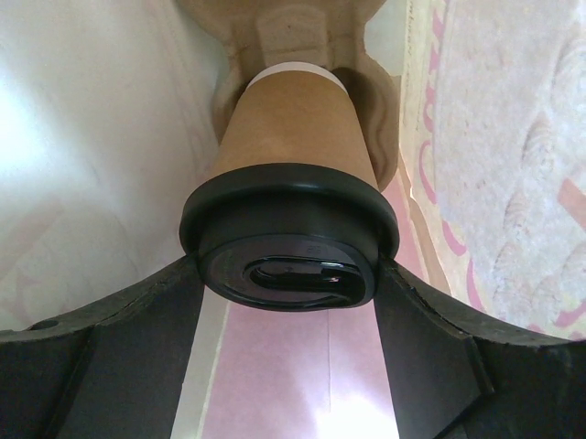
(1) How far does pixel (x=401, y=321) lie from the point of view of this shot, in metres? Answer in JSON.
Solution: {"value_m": 0.105}
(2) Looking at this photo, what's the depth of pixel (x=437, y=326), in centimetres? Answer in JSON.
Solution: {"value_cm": 7.7}
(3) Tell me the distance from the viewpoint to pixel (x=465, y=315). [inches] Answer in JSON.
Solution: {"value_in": 3.3}
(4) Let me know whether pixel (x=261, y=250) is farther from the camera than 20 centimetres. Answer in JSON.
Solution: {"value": false}
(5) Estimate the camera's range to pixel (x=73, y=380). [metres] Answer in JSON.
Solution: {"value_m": 0.064}
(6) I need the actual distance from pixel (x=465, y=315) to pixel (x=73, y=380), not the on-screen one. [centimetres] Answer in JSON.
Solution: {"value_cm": 8.3}
